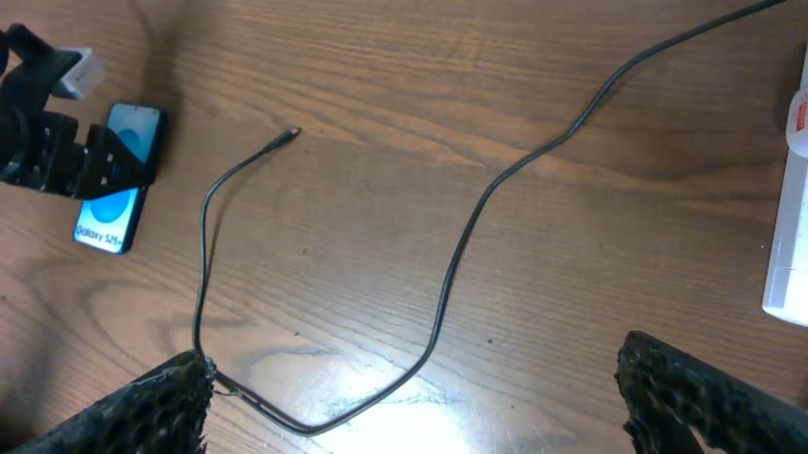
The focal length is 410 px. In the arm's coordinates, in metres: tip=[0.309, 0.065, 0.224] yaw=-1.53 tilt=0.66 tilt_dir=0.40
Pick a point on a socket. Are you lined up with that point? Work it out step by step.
Socket: pixel (790, 240)
Going straight down, the gripper lands at: (480, 323)
Error right in the image ~ 0.195 m
Error up in the image ~ 0.056 m
Image right, in the arm's axes = (cos(yaw), sin(yaw)) = (cos(-1.53), sin(-1.53)) = (0.041, -0.999)
Image up, in the arm's axes = (-sin(yaw), cos(yaw)) = (0.999, 0.041)
Move = error right * image right + error up * image up = 0.195 * (0.041, -0.999) + 0.056 * (0.999, 0.041) = (0.064, -0.193) m
New position = tip + move = (0.309, 0.065) + (0.064, -0.193) = (0.373, -0.128) m
Distance to move = sqrt(0.064**2 + (-0.193)**2) = 0.203 m
Lined up (within 0.02 m)? 0.203 >= 0.02, so no
